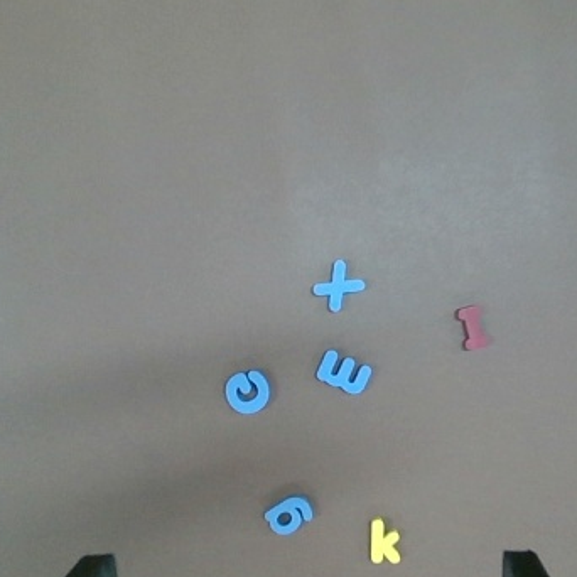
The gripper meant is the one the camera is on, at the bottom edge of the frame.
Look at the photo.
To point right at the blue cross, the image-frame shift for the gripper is up.
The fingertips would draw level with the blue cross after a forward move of 32.4 cm.
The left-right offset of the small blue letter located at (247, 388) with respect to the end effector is 6.5 cm to the left.
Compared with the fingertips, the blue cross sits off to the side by 0.2 cm to the right.
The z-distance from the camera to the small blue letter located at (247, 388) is 48.1 cm.
